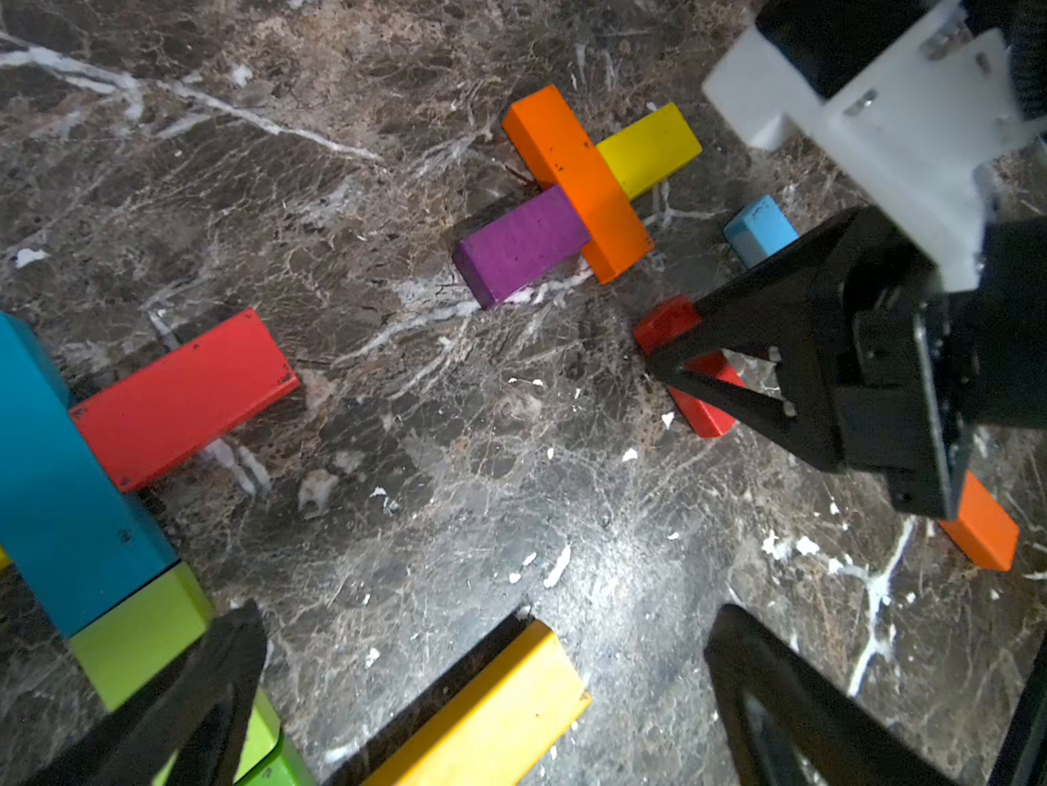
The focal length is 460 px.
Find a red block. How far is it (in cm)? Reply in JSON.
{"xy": [182, 395], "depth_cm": 14.8}
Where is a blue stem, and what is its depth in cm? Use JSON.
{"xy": [30, 466], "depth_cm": 13.3}
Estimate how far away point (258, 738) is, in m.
0.138
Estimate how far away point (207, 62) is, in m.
0.185
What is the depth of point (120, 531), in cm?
13.6
